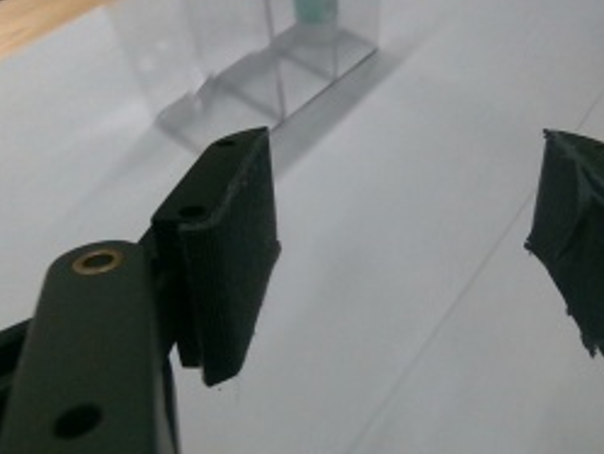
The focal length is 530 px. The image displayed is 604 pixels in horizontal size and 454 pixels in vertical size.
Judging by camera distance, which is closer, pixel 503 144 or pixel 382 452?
pixel 382 452

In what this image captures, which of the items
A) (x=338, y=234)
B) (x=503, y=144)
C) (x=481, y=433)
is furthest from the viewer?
(x=503, y=144)

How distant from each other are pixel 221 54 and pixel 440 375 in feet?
0.52

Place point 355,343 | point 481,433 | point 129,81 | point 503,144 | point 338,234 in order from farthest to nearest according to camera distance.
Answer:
1. point 129,81
2. point 503,144
3. point 338,234
4. point 355,343
5. point 481,433

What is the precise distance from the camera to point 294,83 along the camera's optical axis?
28.3 cm

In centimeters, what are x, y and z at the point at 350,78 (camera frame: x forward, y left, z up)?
(29.9, -2.8, 8.5)

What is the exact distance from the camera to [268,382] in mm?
199

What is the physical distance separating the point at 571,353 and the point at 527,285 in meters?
0.03

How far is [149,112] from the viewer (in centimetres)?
29.4

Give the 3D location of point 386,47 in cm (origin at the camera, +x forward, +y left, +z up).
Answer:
(31.3, -5.2, 10.9)

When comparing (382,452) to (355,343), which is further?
(355,343)

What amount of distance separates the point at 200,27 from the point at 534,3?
0.24 meters

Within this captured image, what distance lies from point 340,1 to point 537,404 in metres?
0.21

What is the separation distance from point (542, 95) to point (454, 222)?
10.5 cm

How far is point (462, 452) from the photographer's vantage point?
0.17m

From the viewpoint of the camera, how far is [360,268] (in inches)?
8.79

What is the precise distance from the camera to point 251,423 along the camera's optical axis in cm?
19.1

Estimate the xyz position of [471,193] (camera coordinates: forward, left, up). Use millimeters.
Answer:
(241, -81, 16)

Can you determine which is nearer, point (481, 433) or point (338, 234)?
point (481, 433)

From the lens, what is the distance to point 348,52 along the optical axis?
0.30 m

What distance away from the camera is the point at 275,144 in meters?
0.27

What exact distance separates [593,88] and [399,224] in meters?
0.15

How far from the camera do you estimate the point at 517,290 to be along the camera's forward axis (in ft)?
0.68
